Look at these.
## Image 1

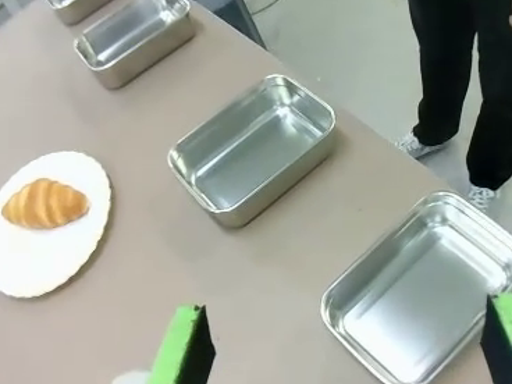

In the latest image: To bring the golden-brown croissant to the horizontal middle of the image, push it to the right.
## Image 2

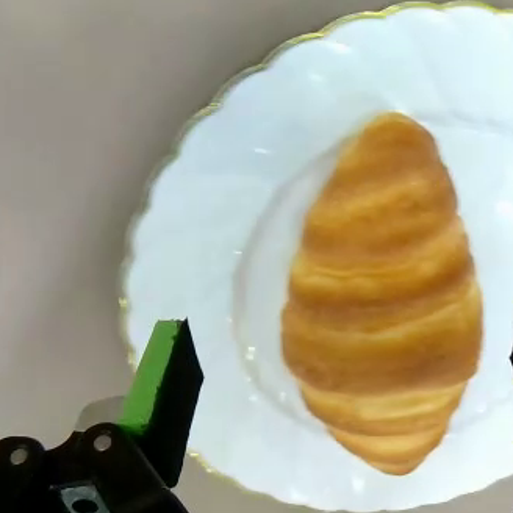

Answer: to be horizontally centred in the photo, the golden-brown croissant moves left.
